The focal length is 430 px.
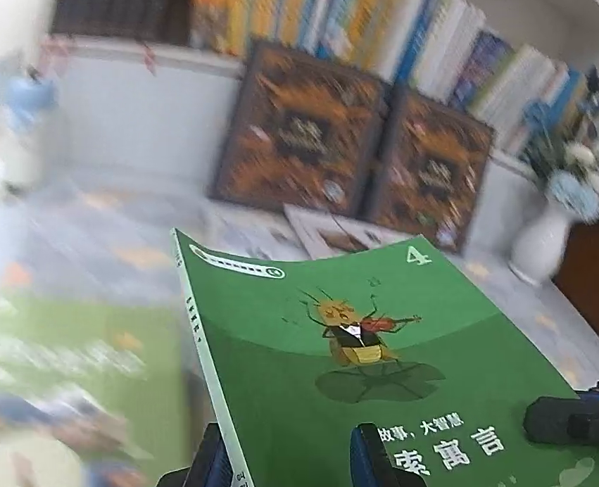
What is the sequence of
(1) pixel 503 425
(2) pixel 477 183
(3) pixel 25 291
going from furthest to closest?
1. (2) pixel 477 183
2. (3) pixel 25 291
3. (1) pixel 503 425

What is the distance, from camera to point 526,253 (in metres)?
0.736

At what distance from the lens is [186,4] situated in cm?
55.1

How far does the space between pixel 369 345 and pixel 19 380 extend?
0.623 feet

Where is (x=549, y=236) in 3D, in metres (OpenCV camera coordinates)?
(0.461, -0.032, 0.710)

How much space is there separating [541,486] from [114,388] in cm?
22.0

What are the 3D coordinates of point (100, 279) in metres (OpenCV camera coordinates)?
(-0.177, 0.026, 0.356)

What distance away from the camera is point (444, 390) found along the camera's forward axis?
16.8 cm

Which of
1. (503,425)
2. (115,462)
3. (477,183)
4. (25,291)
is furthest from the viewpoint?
(477,183)

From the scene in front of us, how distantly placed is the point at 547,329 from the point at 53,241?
67.0 centimetres

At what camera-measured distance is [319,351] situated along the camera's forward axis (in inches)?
6.84

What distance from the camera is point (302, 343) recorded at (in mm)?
174

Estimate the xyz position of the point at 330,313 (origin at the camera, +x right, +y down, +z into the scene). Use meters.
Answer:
(0.015, 0.033, 0.202)

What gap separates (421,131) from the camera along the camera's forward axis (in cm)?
63.0

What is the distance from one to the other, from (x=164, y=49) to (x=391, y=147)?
13.85 inches

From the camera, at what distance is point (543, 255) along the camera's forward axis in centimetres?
71.5

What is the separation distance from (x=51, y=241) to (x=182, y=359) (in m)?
0.230

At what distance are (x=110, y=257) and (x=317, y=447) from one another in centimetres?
33.1

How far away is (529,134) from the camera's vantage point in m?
0.749

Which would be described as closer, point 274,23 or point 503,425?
point 503,425

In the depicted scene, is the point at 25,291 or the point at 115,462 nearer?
the point at 115,462

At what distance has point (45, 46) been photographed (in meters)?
0.479

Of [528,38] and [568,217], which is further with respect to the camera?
[528,38]
